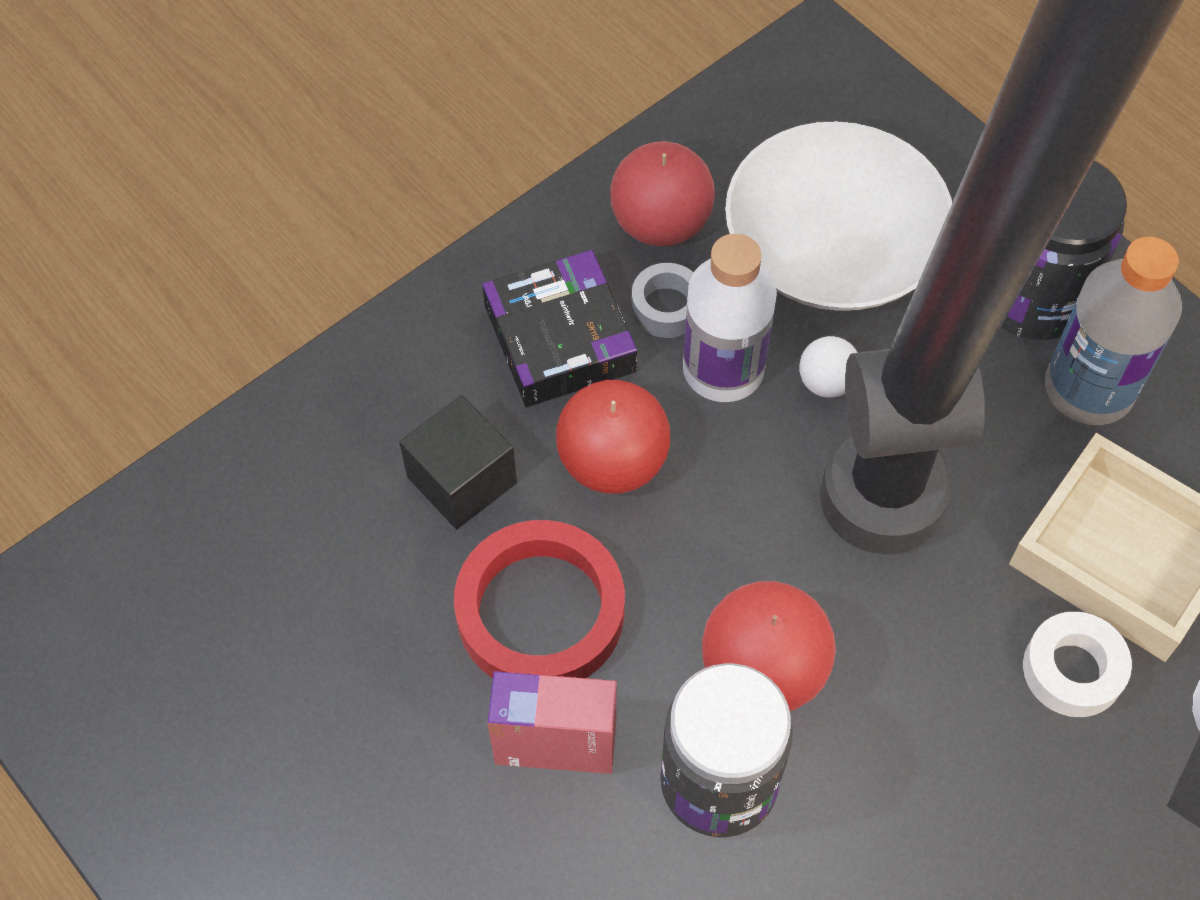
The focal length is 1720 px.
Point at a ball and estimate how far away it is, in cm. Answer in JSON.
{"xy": [826, 366], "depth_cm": 110.1}
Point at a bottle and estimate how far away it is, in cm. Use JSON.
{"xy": [729, 321], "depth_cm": 105.0}
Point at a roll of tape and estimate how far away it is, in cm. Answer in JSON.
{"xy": [540, 545], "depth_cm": 106.5}
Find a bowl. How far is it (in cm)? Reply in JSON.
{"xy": [839, 213], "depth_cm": 119.8}
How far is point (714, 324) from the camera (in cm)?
105.3
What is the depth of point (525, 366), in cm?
111.1
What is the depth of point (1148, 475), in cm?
107.1
